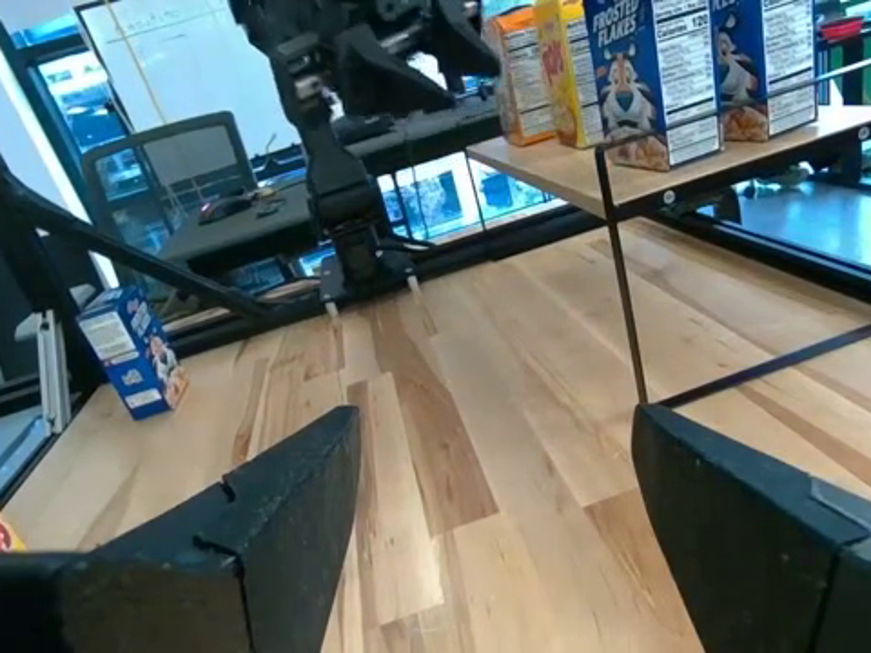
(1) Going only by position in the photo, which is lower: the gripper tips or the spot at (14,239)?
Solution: The gripper tips are lower in the photo.
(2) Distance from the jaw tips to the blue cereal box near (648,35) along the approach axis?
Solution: It's 28.1cm.
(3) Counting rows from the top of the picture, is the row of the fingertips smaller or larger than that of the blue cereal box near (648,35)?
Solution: The row number is larger for the fingertips.
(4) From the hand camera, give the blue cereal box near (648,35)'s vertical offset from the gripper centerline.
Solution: Jog 9.5cm up.
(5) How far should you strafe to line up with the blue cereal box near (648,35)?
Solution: 10.3cm to the right or so.
